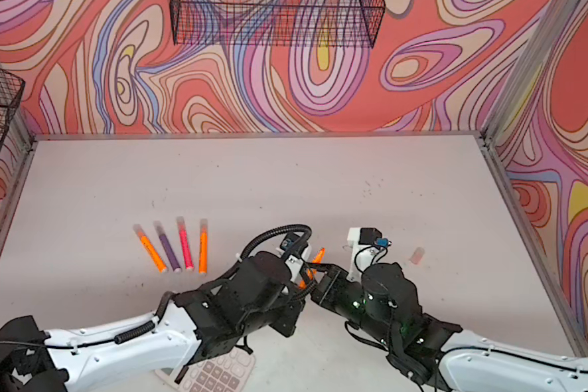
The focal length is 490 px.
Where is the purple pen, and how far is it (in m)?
(158, 227), 1.055 m
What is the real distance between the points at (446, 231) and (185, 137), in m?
0.670
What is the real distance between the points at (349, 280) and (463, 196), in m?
0.518
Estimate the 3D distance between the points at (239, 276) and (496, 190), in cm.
80.0
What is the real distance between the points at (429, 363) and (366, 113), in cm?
75.5
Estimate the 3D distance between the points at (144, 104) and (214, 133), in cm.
19.5
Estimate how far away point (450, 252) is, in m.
1.022
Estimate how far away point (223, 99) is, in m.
1.206
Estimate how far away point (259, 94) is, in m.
1.200
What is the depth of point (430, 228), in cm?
107.0
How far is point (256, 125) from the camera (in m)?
1.274
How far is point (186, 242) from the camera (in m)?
1.024
